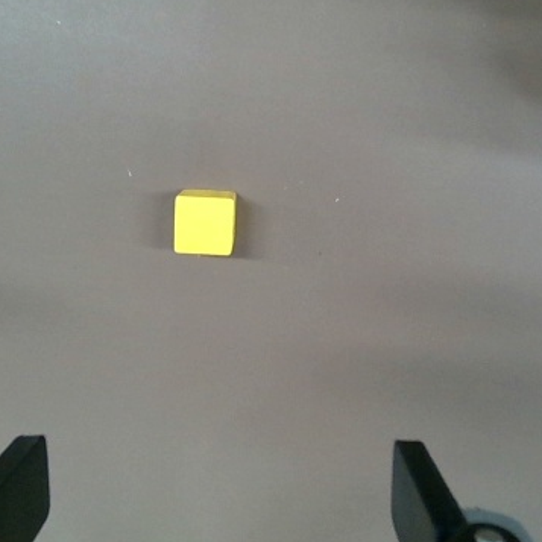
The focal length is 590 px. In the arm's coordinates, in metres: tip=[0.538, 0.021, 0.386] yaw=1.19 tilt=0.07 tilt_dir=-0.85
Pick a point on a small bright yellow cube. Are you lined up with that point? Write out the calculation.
Small bright yellow cube: pixel (202, 211)
Going straight down, the gripper lands at: (262, 229)
Offset right in the picture ≈ -0.049 m
Offset up in the picture ≈ 0.023 m
Picture right, in the arm's axes = (cos(yaw), sin(yaw)) = (cos(1.19), sin(1.19)) = (0.372, 0.928)
Picture up, in the arm's axes = (-sin(yaw), cos(yaw)) = (-0.928, 0.372)
Move = offset right * picture right + offset up * picture up = -0.049 * (0.372, 0.928) + 0.023 * (-0.928, 0.372) = (-0.040, -0.037) m
New position = tip + move = (0.538, 0.021) + (-0.040, -0.037) = (0.498, -0.016) m
Distance to move = sqrt((-0.040)^2 + (-0.037)^2) = 0.054 m
Lined up (within 0.02 m)? 0.054 >= 0.02, so no
